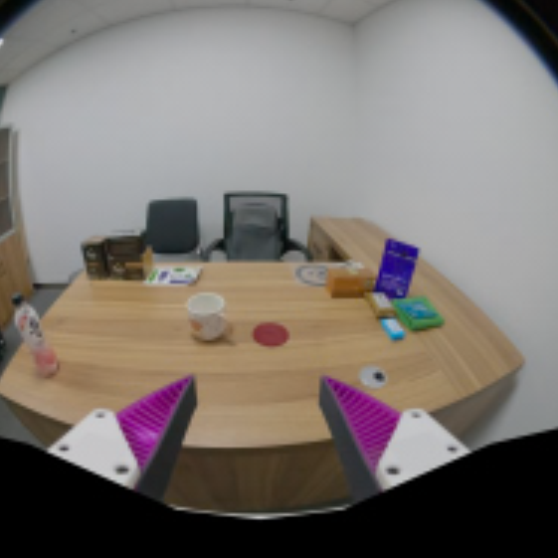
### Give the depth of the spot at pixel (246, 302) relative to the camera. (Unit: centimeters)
76.6

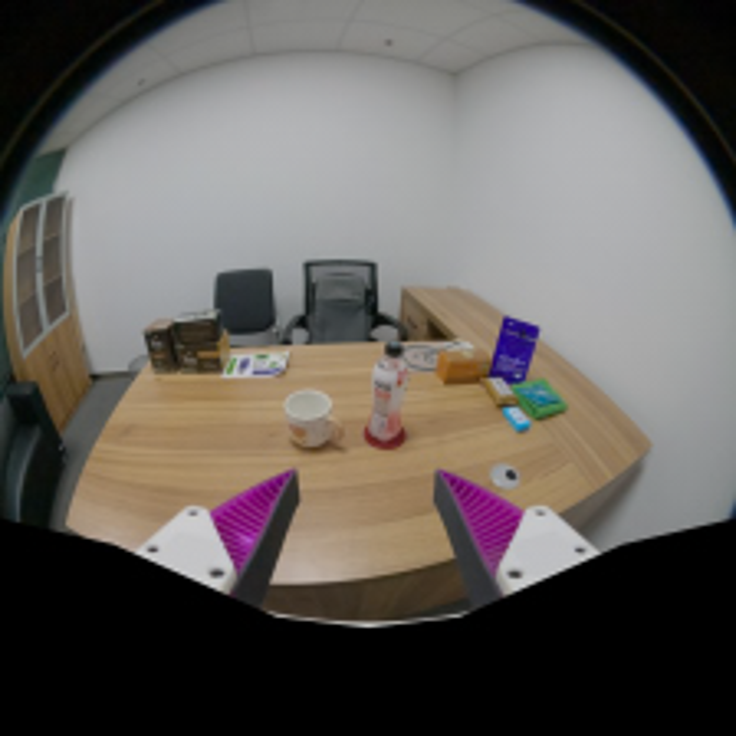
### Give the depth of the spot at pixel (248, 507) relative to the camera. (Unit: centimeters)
10.8

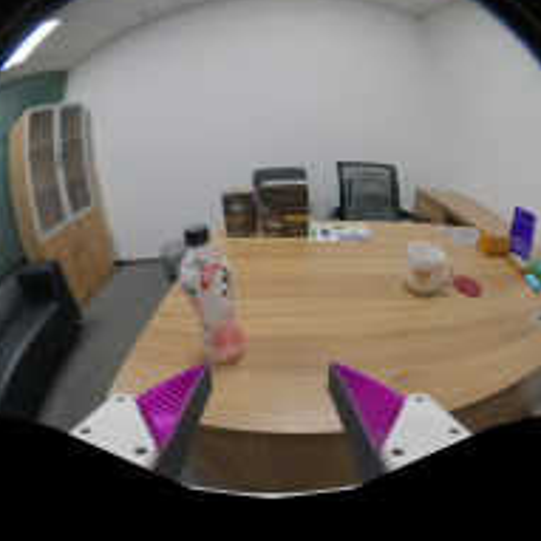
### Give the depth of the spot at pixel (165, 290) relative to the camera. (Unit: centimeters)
186.9

